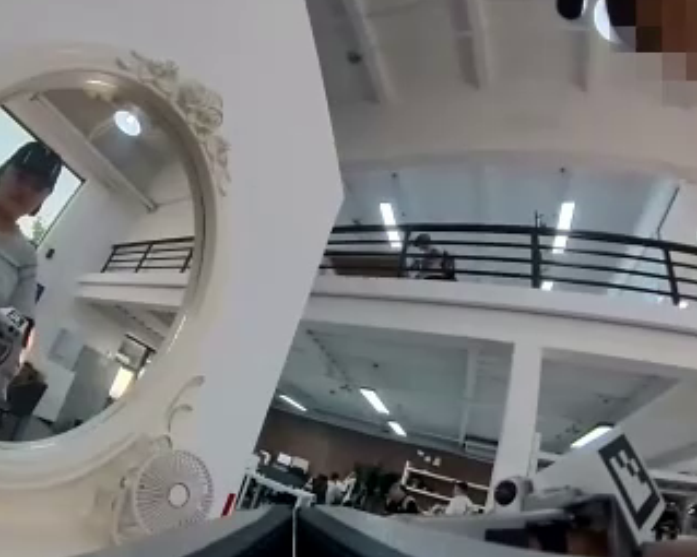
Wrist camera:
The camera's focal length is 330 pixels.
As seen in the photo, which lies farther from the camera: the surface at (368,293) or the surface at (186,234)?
the surface at (368,293)

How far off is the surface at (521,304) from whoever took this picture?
8.6 feet

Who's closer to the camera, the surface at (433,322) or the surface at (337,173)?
the surface at (337,173)

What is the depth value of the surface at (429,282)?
9.9 feet

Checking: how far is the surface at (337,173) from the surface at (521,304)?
6.8 feet

